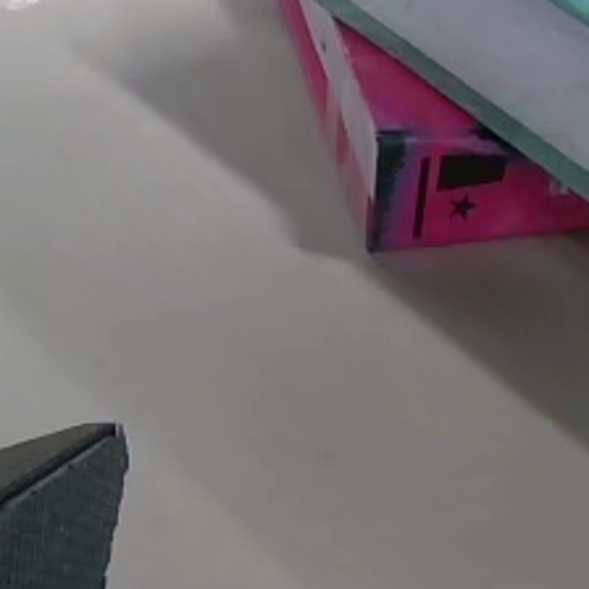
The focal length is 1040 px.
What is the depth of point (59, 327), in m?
0.181
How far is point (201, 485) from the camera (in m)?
0.161
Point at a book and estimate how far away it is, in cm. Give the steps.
Position in the image: (432, 177)
Edges: (357, 209), (442, 96)
Apparent span = √((442 - 357)² + (209 - 96)²) = 141 px
Physical span ≈ 2.7 cm
Distance = focal length × physical span / apparent span = 1040 × 2.7 / 141 = 19.9 cm
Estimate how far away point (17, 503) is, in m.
0.076
